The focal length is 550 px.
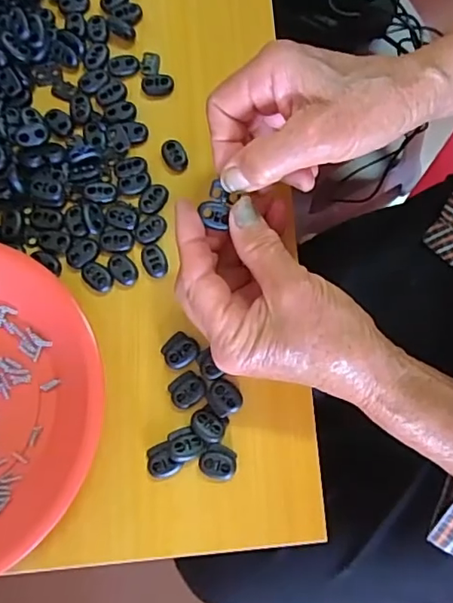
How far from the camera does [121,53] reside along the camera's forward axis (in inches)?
15.27

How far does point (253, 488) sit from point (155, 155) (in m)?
0.224

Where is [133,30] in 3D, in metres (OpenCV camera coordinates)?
(-0.064, -0.190, 0.382)

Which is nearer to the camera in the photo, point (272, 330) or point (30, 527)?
point (272, 330)

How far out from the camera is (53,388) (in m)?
0.349

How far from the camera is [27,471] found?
342mm

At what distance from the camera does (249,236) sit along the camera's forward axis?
298 mm

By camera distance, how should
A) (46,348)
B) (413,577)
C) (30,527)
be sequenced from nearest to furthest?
(30,527), (46,348), (413,577)

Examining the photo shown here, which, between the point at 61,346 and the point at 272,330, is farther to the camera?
the point at 61,346

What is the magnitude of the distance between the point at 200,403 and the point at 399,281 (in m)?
0.176

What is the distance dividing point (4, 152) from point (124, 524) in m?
0.245

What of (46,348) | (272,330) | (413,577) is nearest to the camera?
(272,330)

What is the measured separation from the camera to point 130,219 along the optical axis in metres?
0.364

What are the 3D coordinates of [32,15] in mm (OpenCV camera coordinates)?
(-129, -194, 377)

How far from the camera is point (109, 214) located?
365 mm

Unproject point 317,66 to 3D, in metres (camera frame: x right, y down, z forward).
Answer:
(0.047, -0.120, 0.270)

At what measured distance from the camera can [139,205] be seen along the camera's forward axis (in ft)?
1.197

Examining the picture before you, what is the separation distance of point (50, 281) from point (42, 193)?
0.061 meters

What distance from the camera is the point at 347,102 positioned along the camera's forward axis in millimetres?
267

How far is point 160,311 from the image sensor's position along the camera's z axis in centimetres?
35.4

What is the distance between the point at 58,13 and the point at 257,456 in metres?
0.338

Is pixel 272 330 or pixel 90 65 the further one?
pixel 90 65

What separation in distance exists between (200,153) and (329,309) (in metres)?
0.155
